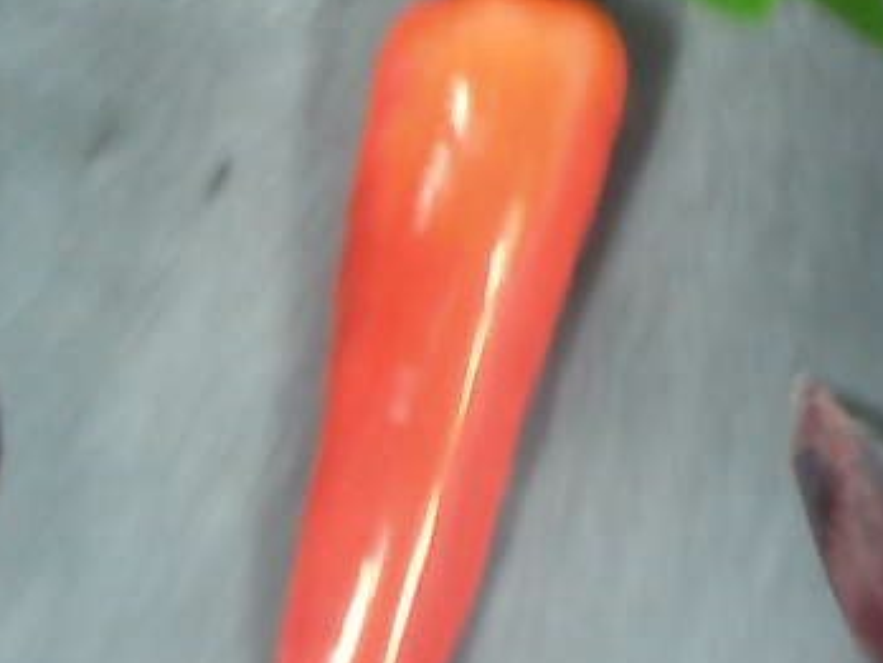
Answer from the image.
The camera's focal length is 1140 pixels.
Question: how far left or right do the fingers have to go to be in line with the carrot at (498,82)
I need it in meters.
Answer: right 0.014 meters

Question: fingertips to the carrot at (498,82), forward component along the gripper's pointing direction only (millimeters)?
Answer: 48 millimeters

